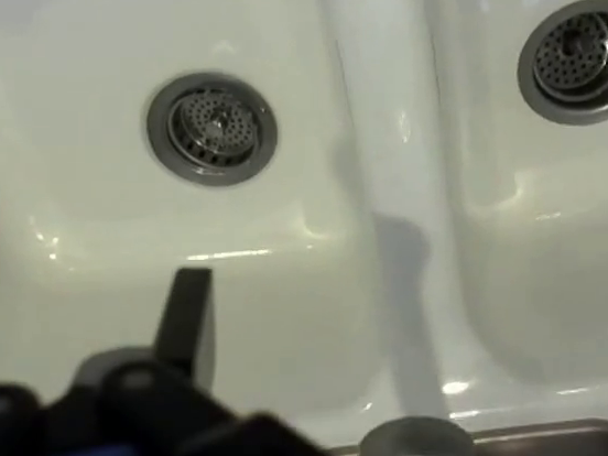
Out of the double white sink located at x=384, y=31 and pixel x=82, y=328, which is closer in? double white sink located at x=384, y=31
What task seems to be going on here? The gripper is positioned over the sink, but the exact task isn't clear from this photo.
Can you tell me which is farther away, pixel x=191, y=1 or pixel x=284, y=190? pixel x=284, y=190
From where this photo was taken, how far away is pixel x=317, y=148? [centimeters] 70.9
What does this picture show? A white sink with two basins and metal drain strainers is seen from above, with part of a dark gripper at the lower left.
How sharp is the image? Somewhat soft and blurry
